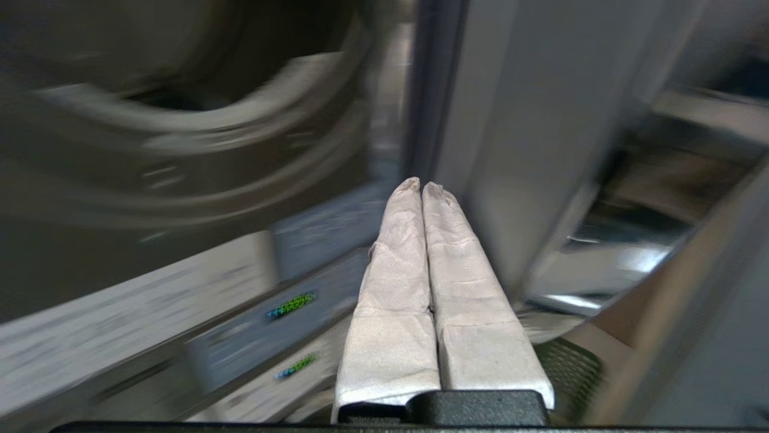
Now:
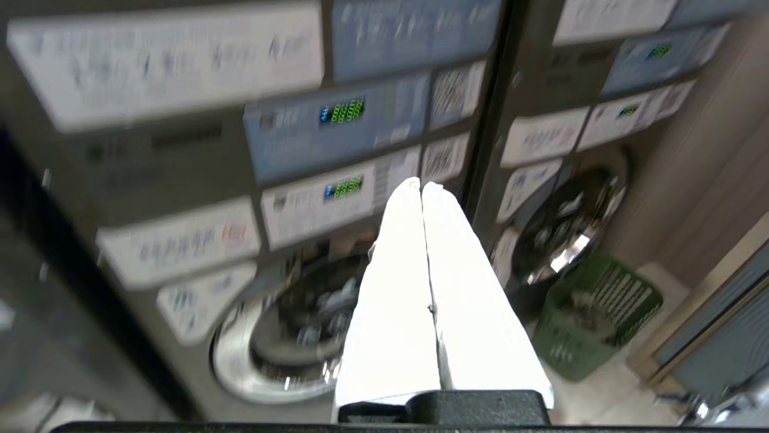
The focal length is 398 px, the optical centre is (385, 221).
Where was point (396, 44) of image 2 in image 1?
[333, 236]
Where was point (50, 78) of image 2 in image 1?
out of view
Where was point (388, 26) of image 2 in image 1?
[324, 226]
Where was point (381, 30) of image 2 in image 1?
[318, 231]
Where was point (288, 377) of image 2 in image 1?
out of view
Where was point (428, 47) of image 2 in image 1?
[361, 228]
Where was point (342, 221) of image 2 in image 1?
[300, 393]
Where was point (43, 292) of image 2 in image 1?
out of view
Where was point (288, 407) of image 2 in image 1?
out of view
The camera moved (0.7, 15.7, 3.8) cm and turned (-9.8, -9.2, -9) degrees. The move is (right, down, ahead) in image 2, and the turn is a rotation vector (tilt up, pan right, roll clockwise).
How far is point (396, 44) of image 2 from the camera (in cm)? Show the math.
Same point in image 1: (333, 236)
Lens distortion: small
With the camera's turn undone = (333, 236) rotated by (9.8, 9.2, 9) degrees = (401, 165)
Shift in y = 165 - 44 = 121 px
Pixels from centre = 165 - 221 = -56 px
Depth = (focal length * move down - pixels from centre * move ahead) / shift = (398 * 15.7 - (-56) * 3.8) / 121 = (6248.6 - (-212.8)) / 121 = 6461.4 / 121 = 53.4 cm
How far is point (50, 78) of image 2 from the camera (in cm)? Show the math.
Same point in image 1: out of view, so can't triangulate
Estimated depth ~ 36.8 cm
